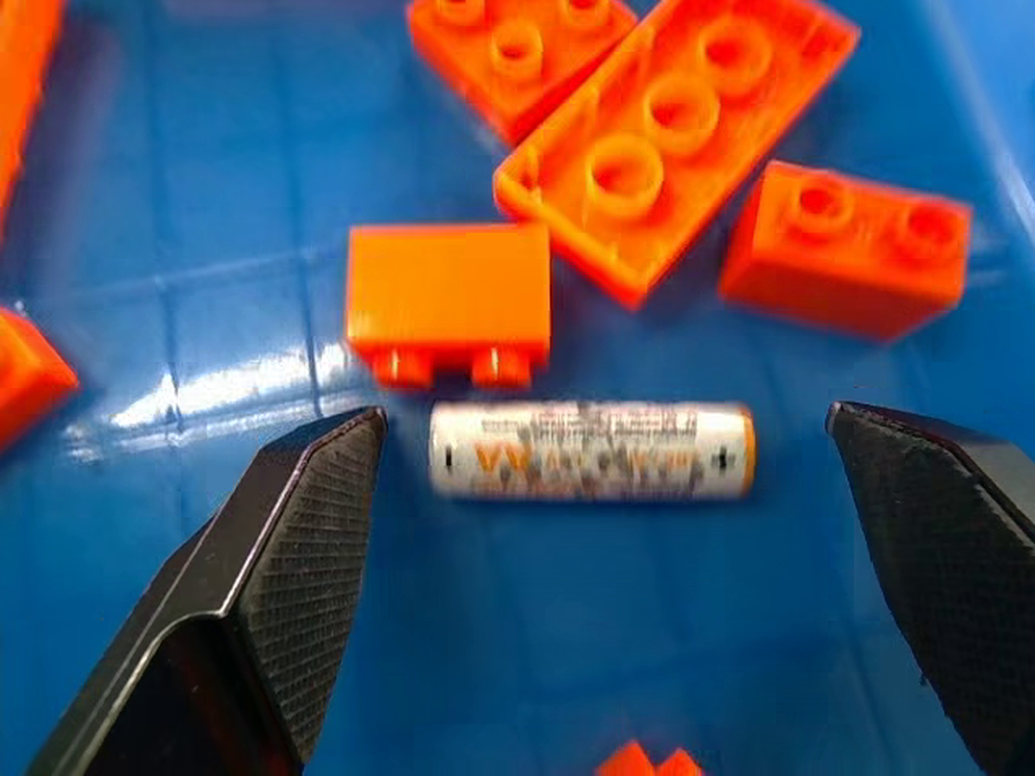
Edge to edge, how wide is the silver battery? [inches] Roughly 0.6 in
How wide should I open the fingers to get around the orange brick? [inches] Roughly 1.2 in
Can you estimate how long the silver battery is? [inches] Roughly 1.9 in
